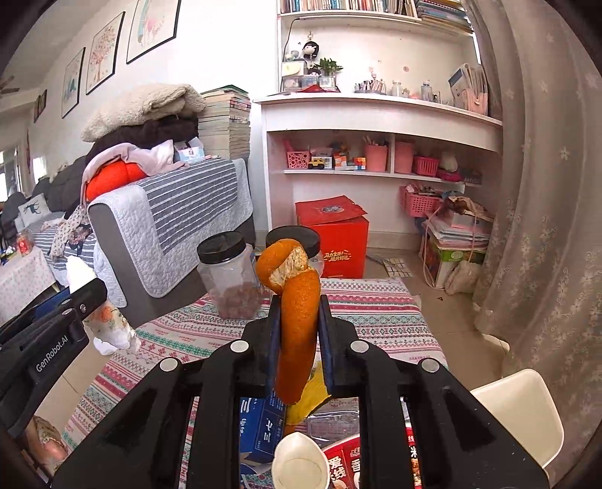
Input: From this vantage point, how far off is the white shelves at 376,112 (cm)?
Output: About 63.1 cm
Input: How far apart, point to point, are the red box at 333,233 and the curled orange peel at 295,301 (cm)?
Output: About 77.7 cm
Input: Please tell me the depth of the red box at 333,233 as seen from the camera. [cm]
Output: About 86.7 cm
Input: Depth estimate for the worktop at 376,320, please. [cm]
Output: About 42.5 cm
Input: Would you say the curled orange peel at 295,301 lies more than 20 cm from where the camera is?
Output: No
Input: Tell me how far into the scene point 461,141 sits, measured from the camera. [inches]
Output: About 24.0 in
